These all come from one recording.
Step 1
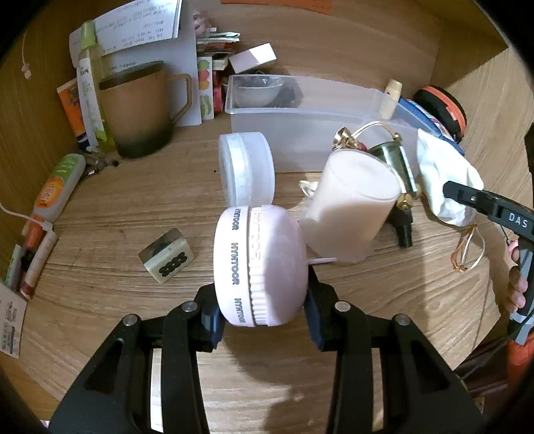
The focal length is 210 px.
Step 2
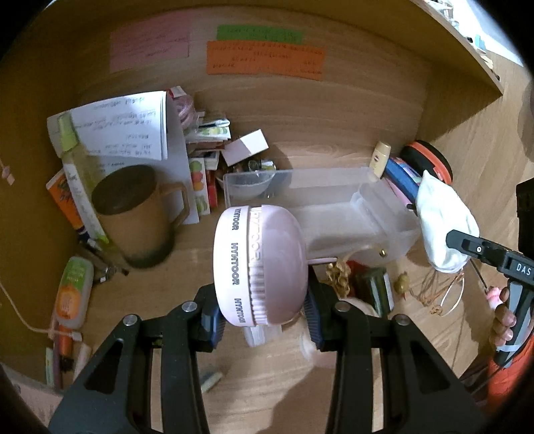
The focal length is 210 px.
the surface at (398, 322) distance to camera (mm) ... 61
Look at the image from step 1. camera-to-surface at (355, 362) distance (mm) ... 47
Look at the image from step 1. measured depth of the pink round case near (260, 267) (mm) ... 70
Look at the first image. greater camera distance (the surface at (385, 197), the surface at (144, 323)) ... surface at (385, 197)
